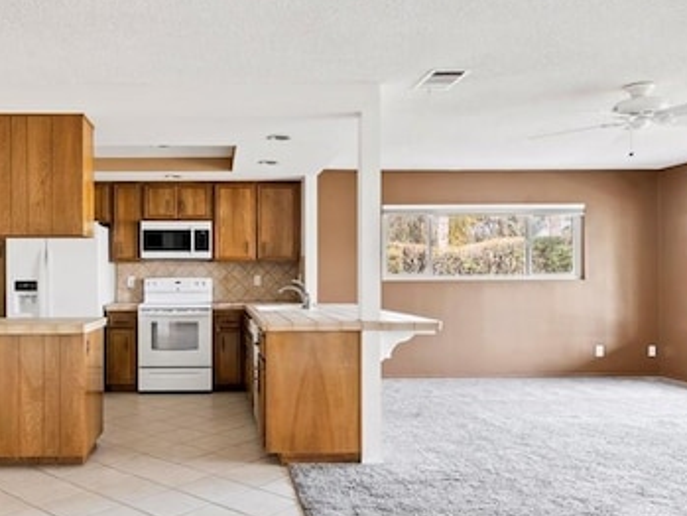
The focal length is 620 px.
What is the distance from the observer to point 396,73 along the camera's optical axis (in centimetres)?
354

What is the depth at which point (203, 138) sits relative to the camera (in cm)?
464

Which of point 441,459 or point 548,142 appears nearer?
point 441,459

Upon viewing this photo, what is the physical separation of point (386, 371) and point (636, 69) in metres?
3.93

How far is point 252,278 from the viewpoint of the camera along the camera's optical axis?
6690 millimetres

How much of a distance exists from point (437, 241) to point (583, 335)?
188 centimetres

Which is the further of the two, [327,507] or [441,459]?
[441,459]

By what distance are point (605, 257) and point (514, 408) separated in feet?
8.69

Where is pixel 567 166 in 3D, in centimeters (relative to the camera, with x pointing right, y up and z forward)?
(230, 94, 705)

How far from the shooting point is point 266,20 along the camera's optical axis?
2.66m

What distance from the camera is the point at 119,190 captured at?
6.14 m

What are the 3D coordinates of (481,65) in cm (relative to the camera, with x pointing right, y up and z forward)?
(70, 100, 349)

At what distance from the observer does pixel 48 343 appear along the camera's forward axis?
3380 millimetres

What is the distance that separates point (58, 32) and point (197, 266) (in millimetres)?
4104

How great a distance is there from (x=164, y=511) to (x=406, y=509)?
3.79 ft

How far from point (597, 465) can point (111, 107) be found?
360 cm

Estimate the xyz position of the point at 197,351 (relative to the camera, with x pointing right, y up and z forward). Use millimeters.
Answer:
(-1432, -917, 5819)

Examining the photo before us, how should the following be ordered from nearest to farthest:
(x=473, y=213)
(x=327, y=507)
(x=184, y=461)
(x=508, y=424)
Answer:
(x=327, y=507) → (x=184, y=461) → (x=508, y=424) → (x=473, y=213)

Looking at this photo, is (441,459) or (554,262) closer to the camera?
(441,459)

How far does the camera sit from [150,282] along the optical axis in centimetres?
624

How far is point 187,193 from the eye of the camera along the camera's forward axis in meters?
6.29

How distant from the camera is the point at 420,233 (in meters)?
7.05

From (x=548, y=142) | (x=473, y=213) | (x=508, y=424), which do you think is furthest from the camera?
(x=473, y=213)
